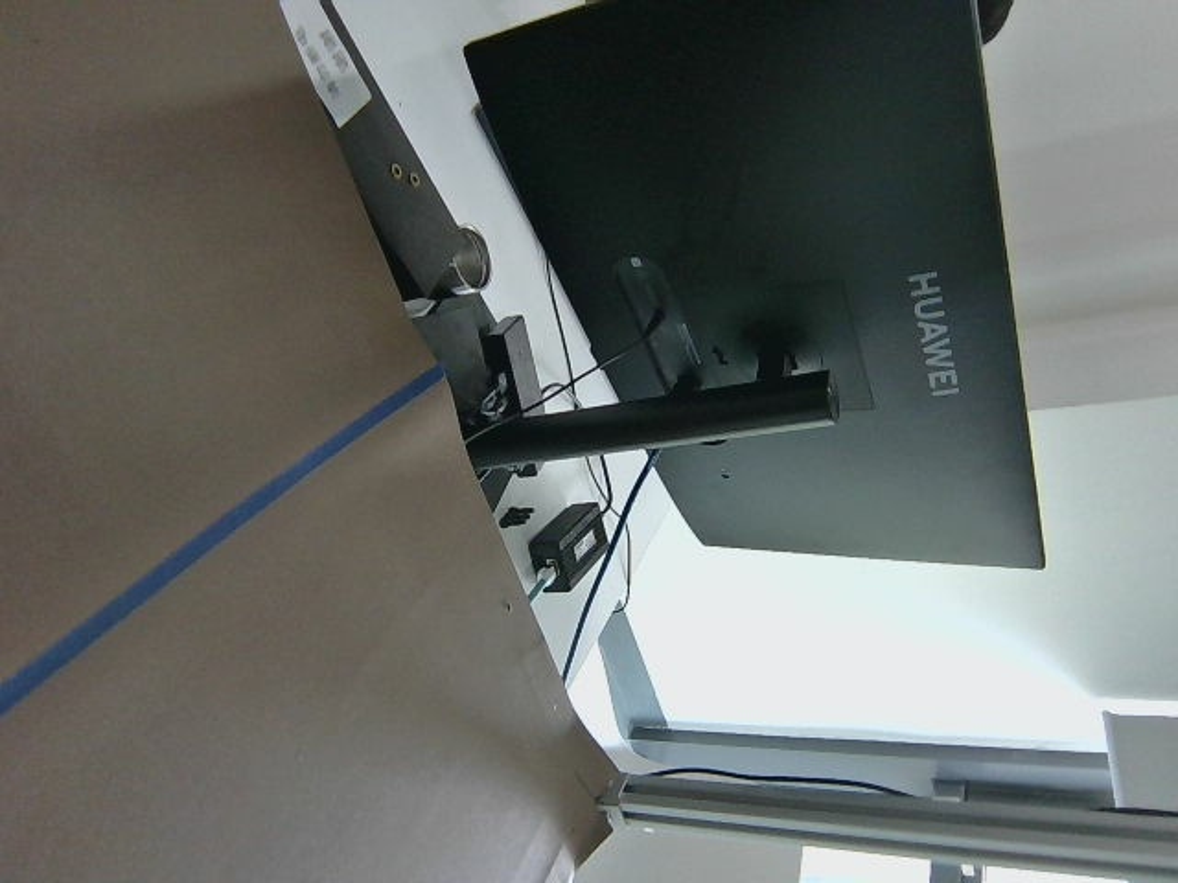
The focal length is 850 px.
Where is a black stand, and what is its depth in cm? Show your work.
Pixel: (645, 425)
Opposite edges: (649, 398), (656, 449)
Size in pixels = √((656 - 649)² + (449 - 398)²) = 51 px
Real size ≈ 3.7 cm
Depth = focal length · real size / size in pixels = 850 · 3.7 / 51 = 61.7 cm
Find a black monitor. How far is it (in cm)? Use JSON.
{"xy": [790, 166], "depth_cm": 53.3}
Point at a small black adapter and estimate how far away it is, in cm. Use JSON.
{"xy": [571, 543], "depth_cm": 81.6}
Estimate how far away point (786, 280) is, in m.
0.587
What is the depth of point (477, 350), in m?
0.722
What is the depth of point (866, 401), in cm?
63.1
